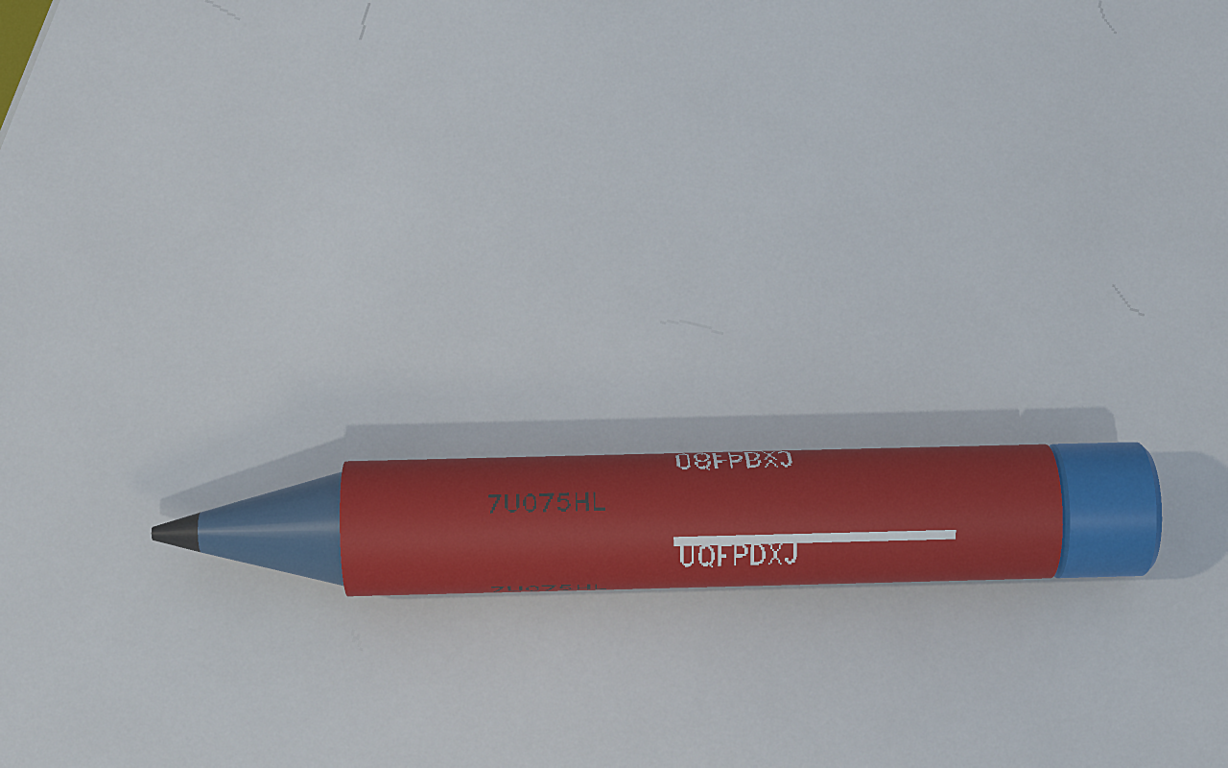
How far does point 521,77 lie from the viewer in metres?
0.336

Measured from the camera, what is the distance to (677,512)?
0.291 metres

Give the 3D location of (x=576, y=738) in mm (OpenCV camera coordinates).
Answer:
(-5, 48, 298)

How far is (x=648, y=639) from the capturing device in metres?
0.303

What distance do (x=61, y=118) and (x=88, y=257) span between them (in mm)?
24

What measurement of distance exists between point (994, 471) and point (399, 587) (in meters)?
0.081

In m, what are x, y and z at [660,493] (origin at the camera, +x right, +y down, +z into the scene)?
(0.006, 0.015, 0.292)

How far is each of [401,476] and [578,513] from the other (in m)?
0.024

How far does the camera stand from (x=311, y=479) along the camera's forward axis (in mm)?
312

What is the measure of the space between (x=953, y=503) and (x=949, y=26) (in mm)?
87

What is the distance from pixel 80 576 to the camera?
0.306 metres

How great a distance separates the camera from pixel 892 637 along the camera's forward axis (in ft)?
0.997

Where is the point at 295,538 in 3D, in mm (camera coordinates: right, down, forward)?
(-43, 21, 293)

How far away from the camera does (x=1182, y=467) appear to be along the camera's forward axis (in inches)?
12.36

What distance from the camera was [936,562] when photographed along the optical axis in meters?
0.294

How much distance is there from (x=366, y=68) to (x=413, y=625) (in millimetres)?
89

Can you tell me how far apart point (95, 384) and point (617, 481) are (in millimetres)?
80

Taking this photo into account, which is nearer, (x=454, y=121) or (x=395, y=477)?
(x=395, y=477)

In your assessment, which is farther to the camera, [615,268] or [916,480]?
[615,268]

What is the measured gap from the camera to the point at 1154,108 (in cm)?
33.6

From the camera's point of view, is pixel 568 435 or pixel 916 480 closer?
pixel 916 480
